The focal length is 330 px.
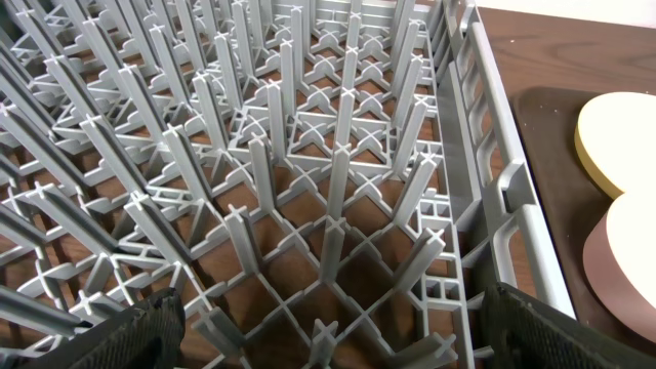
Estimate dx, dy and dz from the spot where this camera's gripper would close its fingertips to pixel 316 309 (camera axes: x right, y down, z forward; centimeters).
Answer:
(-0.9, 5.3, 13.7)

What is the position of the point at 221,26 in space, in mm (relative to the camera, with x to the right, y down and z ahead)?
(-133, -194, 405)

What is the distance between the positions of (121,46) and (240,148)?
0.227 m

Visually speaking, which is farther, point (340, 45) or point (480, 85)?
point (340, 45)

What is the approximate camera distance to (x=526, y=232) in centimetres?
17.6

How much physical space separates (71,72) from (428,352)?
0.310 m

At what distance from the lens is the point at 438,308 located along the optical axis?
0.233 metres

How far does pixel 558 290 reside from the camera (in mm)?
150

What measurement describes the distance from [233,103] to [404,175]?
0.179 meters

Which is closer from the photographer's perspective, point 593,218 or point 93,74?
point 593,218

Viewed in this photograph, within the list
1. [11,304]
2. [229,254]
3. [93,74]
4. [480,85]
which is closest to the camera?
[11,304]

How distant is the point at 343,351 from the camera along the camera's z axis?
22.2 centimetres

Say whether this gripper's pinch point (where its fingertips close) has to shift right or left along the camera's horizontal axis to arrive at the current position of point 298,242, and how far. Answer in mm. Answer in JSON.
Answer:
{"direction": "left", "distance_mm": 23}

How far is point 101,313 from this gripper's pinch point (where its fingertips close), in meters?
0.119

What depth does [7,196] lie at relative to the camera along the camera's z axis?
26.9 cm

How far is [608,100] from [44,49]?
559mm

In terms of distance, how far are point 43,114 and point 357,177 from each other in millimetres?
288

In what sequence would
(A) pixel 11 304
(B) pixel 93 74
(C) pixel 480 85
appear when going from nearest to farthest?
(A) pixel 11 304
(C) pixel 480 85
(B) pixel 93 74

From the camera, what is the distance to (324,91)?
0.348 metres

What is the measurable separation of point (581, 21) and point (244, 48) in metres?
0.516

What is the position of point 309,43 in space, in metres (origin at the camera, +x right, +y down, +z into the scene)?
(-0.025, -0.162, 0.381)

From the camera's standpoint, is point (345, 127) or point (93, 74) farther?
point (93, 74)

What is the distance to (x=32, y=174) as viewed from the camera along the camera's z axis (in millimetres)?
284

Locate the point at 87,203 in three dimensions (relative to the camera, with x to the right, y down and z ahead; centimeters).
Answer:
(-19.5, 1.5, 26.5)

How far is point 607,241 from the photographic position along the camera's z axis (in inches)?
9.08

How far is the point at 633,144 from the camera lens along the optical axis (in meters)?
0.321

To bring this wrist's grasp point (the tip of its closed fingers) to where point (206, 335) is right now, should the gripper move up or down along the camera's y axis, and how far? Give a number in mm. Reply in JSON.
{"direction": "down", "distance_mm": 38}
